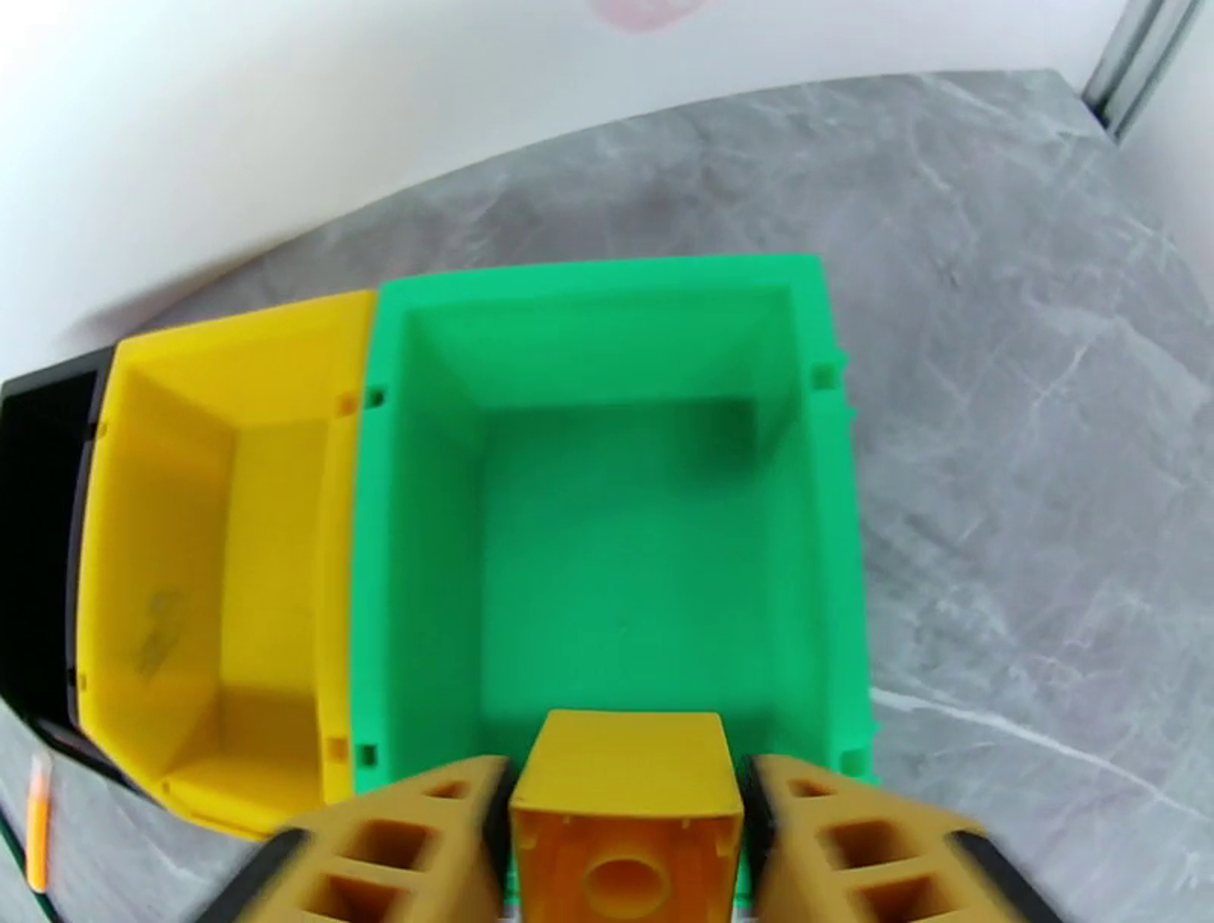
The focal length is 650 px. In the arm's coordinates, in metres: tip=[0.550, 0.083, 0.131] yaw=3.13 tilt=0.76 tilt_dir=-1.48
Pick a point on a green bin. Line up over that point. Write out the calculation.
Green bin: at (604, 485)
Spot straight below the gripper: (639, 783)
Gap right in the image: about -0.021 m
Gap up in the image: about 0.077 m
Image right, in the arm's axes = (cos(yaw), sin(yaw)) = (cos(3.13), sin(3.13)) = (-1.000, 0.012)
Image up, in the arm's axes = (-sin(yaw), cos(yaw)) = (-0.012, -1.000)
Move = gap right * image right + gap up * image up = -0.021 * (-1.000, 0.012) + 0.077 * (-0.012, -1.000) = (0.020, -0.077) m
Goal = tip + move = (0.550, 0.083) + (0.020, -0.077) = (0.570, 0.006) m
Length of the move = sqrt(0.020^2 + (-0.077)^2) = 0.080 m
Lined up before moving (within 0.02 m)? 0.080 >= 0.02, so no
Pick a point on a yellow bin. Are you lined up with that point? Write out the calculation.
Yellow bin: at (213, 626)
Spot straight below the gripper: (639, 783)
Gap right in the image: about -0.183 m
Gap up in the image: about 0.020 m
Image right, in the arm's axes = (cos(yaw), sin(yaw)) = (cos(3.13), sin(3.13)) = (-1.000, 0.012)
Image up, in the arm's axes = (-sin(yaw), cos(yaw)) = (-0.012, -1.000)
Move = gap right * image right + gap up * image up = -0.183 * (-1.000, 0.012) + 0.020 * (-0.012, -1.000) = (0.183, -0.022) m
Goal = tip + move = (0.550, 0.083) + (0.183, -0.022) = (0.733, 0.061) m
Length of the move = sqrt(0.183^2 + (-0.022)^2) = 0.184 m
Lined up (within 0.02 m)? 0.184 >= 0.02, so no
